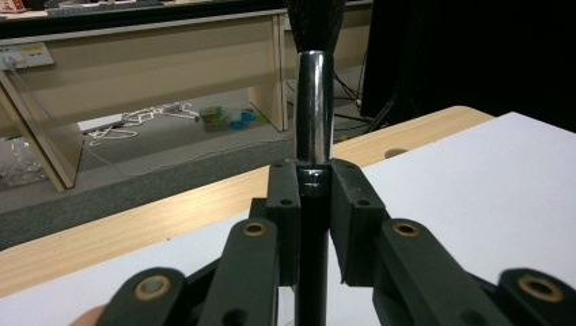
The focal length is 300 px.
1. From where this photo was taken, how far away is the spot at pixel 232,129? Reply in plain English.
The distance between the lens and the spot at pixel 232,129 is 75.0 inches.
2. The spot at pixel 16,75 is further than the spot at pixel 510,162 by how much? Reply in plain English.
The difference in camera distance, the spot at pixel 16,75 minus the spot at pixel 510,162, is 29.5 inches.
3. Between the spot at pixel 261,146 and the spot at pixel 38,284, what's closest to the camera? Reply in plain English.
Between the spot at pixel 38,284 and the spot at pixel 261,146, the nearer to the camera turns out to be the spot at pixel 38,284.
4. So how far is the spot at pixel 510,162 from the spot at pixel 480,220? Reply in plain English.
Measured point to point, the spot at pixel 510,162 and the spot at pixel 480,220 are 5.5 inches apart.
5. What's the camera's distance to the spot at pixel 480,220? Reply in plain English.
The spot at pixel 480,220 has a depth from the camera of 12.6 inches.
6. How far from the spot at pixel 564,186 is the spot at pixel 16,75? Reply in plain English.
Between the spot at pixel 16,75 and the spot at pixel 564,186, the distance is 64.9 inches.
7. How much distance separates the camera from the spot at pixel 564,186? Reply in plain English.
The spot at pixel 564,186 sits 14.0 inches from the camera.
